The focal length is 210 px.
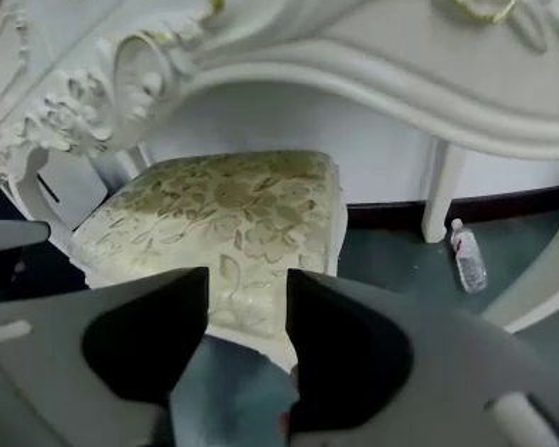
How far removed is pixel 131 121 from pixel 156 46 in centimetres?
5.8

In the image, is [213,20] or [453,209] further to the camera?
[453,209]

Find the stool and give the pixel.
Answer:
(222, 209)

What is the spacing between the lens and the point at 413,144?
47.4cm

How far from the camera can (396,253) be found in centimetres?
60.7

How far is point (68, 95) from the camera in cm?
10.0

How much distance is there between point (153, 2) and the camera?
5.2 cm

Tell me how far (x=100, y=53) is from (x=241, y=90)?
0.429 metres

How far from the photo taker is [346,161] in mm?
543

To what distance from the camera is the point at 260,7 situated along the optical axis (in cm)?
5.0

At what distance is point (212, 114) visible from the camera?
50.1cm

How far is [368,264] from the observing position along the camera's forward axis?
0.607m

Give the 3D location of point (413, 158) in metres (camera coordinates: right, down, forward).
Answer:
(0.350, -0.151, 0.502)

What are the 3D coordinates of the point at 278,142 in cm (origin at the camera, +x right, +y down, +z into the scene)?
(0.1, -20.9, 53.6)

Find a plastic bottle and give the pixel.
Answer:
[468,256]

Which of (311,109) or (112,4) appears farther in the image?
(311,109)

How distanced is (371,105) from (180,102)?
98mm

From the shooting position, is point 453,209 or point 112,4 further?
point 453,209

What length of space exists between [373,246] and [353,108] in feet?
1.306
